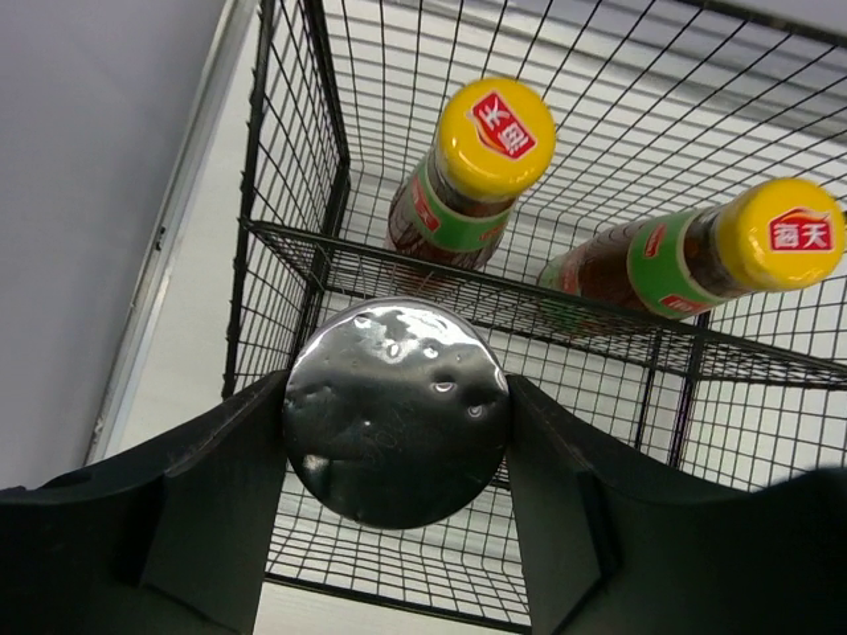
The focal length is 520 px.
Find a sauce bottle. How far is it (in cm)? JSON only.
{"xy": [774, 238], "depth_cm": 14.5}
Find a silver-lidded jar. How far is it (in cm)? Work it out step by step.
Position in the image: (395, 410)
Opposite edges: (397, 298), (397, 528)
Size in the image = 528 − 298 = 230 px
Physical size ≈ 5.6 cm
Depth = focal length × physical size ÷ size in the image = 520 × 5.6 ÷ 230 = 12.7 cm
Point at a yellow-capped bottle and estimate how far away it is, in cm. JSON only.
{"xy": [492, 148], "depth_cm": 13.9}
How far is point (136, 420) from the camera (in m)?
0.350
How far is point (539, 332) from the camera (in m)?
0.360
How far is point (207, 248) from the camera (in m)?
0.362
